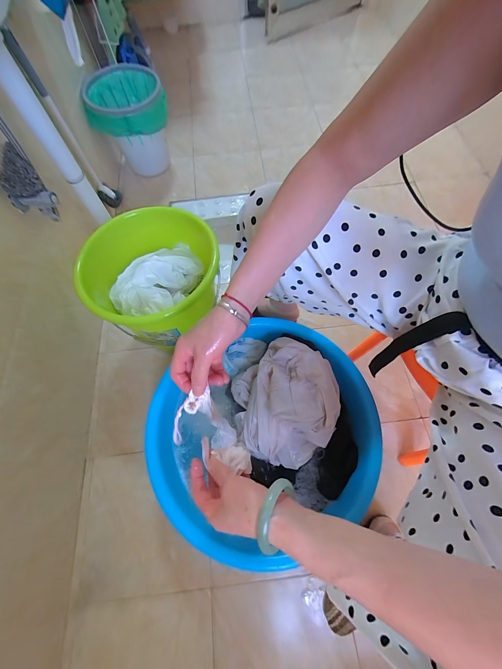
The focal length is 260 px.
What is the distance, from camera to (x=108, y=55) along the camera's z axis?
3.197ft

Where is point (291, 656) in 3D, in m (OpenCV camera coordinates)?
(0.084, 0.671, 0.549)

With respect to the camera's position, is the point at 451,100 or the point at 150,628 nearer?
the point at 451,100

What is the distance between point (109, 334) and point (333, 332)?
0.71m

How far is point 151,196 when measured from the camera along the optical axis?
1143mm

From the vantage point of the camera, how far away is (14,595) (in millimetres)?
529

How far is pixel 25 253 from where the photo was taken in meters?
0.58

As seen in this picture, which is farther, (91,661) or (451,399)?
(91,661)

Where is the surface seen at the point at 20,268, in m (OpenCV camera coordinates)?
(-0.492, -0.141, 0.563)

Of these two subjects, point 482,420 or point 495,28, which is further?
point 482,420

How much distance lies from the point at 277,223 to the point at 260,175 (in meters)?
1.12

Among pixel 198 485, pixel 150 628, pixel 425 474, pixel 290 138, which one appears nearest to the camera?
pixel 198 485

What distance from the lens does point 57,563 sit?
59.4 cm

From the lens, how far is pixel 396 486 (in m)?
0.65

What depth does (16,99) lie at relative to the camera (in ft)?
1.76

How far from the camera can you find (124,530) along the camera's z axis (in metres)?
0.64

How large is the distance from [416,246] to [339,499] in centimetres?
51.0

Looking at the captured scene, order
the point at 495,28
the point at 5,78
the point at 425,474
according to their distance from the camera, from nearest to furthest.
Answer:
1. the point at 495,28
2. the point at 425,474
3. the point at 5,78

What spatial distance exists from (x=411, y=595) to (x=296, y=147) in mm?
1446

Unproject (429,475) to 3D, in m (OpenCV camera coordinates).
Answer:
(0.277, 0.219, 0.407)

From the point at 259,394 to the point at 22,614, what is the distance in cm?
64.4

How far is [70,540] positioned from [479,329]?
920 mm

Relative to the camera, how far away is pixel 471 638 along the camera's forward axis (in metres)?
0.17
